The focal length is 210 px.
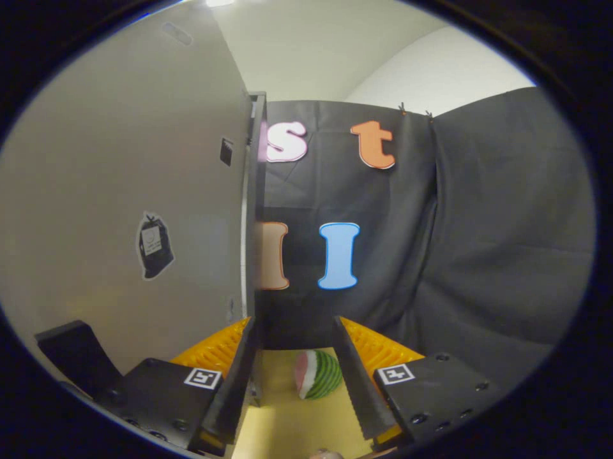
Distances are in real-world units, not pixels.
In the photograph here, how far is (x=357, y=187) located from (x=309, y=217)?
9.41 inches

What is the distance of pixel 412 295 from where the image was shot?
0.841 metres

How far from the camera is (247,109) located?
322mm

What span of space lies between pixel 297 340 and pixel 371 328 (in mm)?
362

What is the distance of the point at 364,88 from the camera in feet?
5.012

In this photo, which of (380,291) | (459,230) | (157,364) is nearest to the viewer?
(157,364)

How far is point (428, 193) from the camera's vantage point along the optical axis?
0.770 meters

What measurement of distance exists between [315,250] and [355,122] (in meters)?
0.664

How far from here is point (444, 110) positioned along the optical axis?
721 mm

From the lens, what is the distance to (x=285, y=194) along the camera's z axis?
79.9cm

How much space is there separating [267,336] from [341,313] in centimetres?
35.7

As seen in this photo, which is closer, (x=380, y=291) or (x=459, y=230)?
(x=459, y=230)

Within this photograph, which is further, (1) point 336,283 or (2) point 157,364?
(1) point 336,283

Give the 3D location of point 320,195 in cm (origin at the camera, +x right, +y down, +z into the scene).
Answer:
(5.4, -15.3, 80.5)

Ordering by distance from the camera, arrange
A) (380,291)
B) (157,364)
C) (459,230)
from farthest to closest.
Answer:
(380,291) > (459,230) > (157,364)

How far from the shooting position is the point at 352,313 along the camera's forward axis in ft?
2.752

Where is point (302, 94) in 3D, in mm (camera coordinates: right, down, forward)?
(-17, -1885, 2023)

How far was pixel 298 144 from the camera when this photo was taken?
0.791 meters

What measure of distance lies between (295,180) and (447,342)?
1.006 meters

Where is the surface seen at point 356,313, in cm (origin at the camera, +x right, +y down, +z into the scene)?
(22.6, 42.2, 83.8)

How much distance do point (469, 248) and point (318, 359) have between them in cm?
72.3

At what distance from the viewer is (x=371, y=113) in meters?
0.796

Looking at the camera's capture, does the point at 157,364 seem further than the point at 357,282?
No
